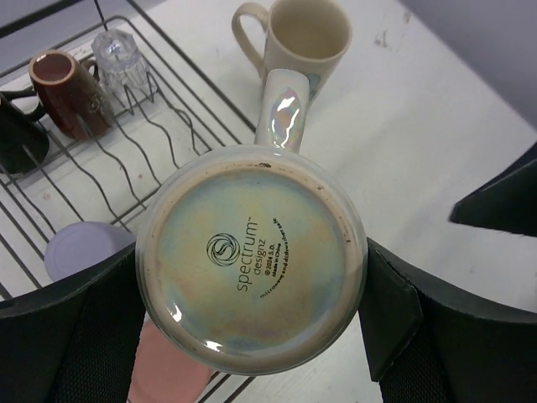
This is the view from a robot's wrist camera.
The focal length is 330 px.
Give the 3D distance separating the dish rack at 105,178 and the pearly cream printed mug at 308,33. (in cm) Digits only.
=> 30.5
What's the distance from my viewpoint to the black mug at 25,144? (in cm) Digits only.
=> 34.3
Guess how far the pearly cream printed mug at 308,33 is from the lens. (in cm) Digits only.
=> 39.5
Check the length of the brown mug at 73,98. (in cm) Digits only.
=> 9.4
